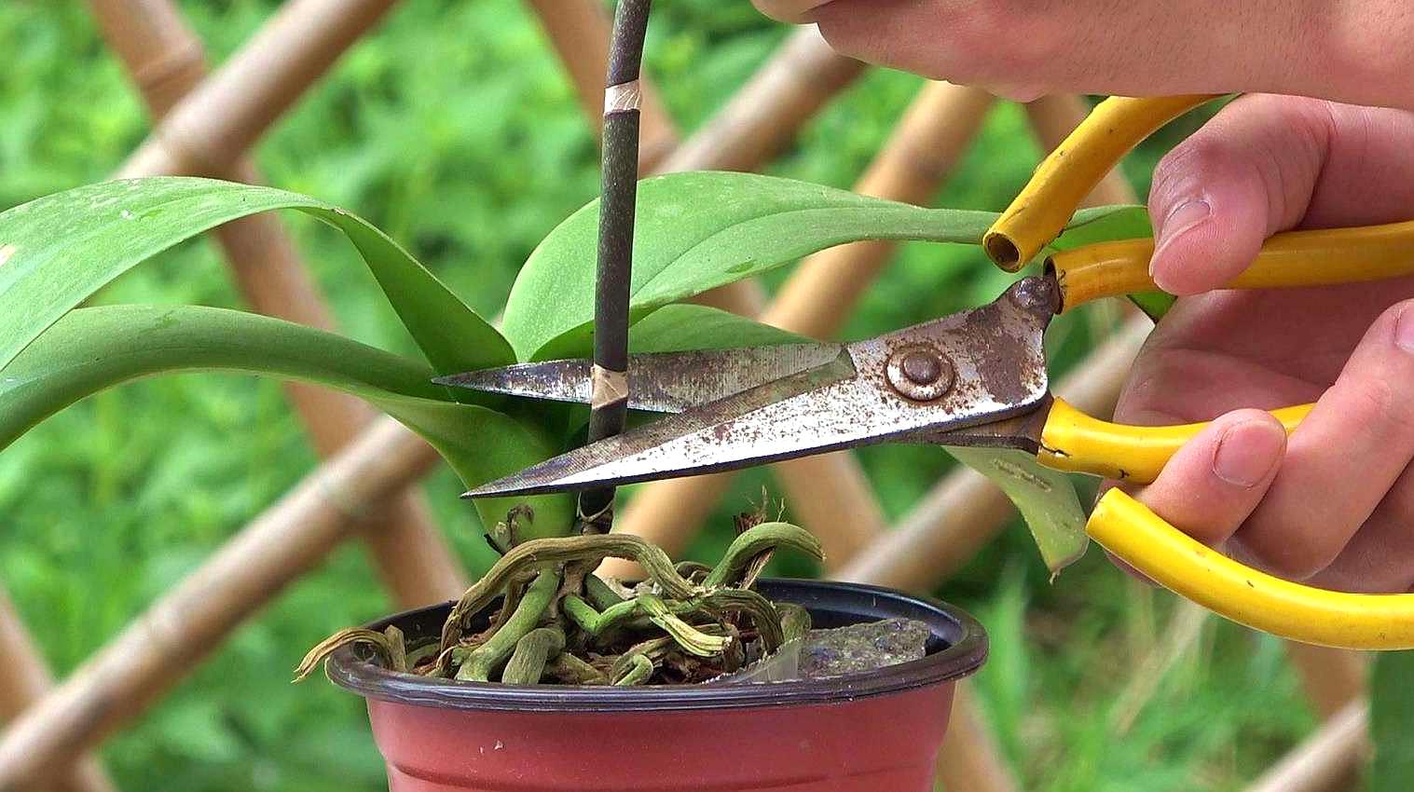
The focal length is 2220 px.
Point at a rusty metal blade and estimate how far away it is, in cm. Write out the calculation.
Location: (831, 402)
Opposite edges: (467, 496), (1039, 343)
Span in the image = √((1039 - 467)² + (496 - 343)²) = 592 px
True span ≈ 11.5 cm
Depth = focal length × true span / span in the image = 2220 × 11.5 / 592 = 43.1 cm
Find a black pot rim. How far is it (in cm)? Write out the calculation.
Location: (693, 698)
Opposite edges: (342, 686), (981, 641)
Span in the image = √((981 - 342)² + (686 - 641)²) = 641 px
True span ≈ 10.7 cm
Depth = focal length × true span / span in the image = 2220 × 10.7 / 641 = 37.1 cm
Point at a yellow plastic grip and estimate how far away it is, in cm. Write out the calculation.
Location: (1121, 442)
Opposite edges: (1036, 456), (1299, 422)
Span in the image = √((1299 - 1036)² + (456 - 422)²) = 265 px
True span ≈ 5.0 cm
Depth = focal length × true span / span in the image = 2220 × 5.0 / 265 = 41.9 cm
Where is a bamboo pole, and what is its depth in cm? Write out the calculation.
Location: (820, 316)
Opposite edges: (629, 575), (948, 87)
Span in the image = √((948 - 629)² + (575 - 87)²) = 583 px
True span ≈ 21.2 cm
Depth = focal length × true span / span in the image = 2220 × 21.2 / 583 = 80.7 cm
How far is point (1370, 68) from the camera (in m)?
0.385
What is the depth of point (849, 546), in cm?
82.3
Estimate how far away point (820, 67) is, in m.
0.765
